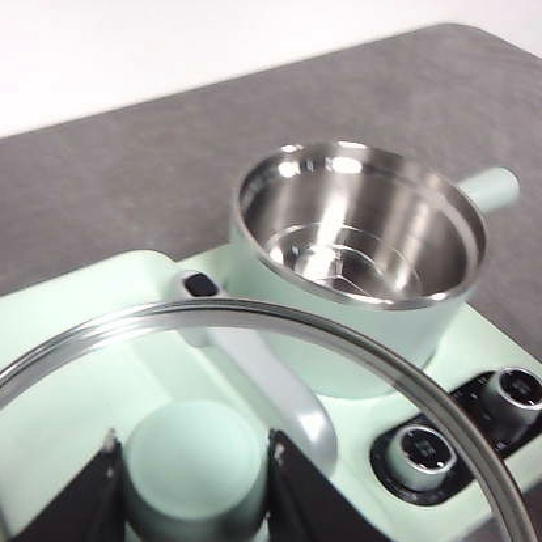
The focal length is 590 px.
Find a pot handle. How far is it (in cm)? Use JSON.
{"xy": [492, 189], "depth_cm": 43.8}
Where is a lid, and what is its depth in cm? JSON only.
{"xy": [166, 418], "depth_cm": 12.5}
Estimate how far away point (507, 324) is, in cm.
51.2
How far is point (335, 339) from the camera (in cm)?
19.2
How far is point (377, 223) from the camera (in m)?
0.433
